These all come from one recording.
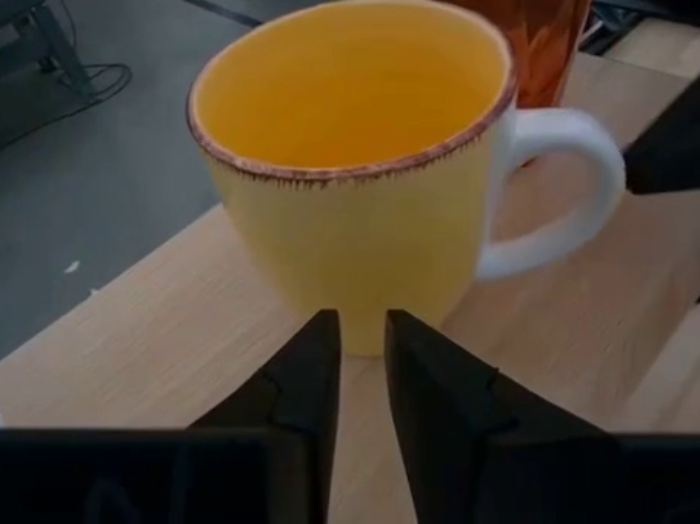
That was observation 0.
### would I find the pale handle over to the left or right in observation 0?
right

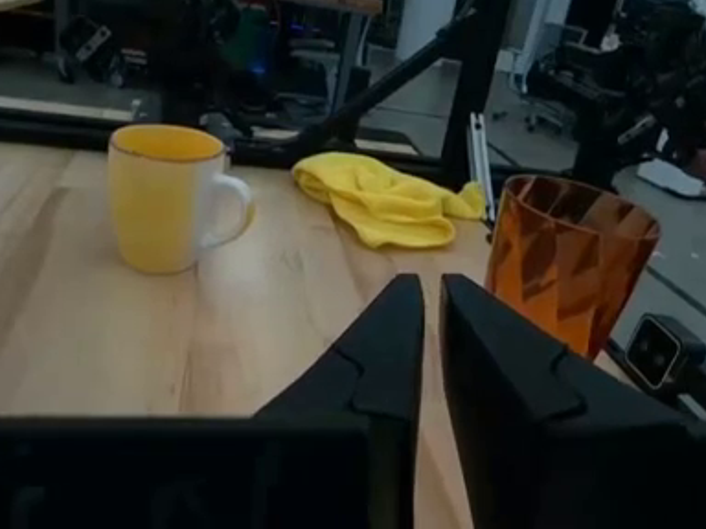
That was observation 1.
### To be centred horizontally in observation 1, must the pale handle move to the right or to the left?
right

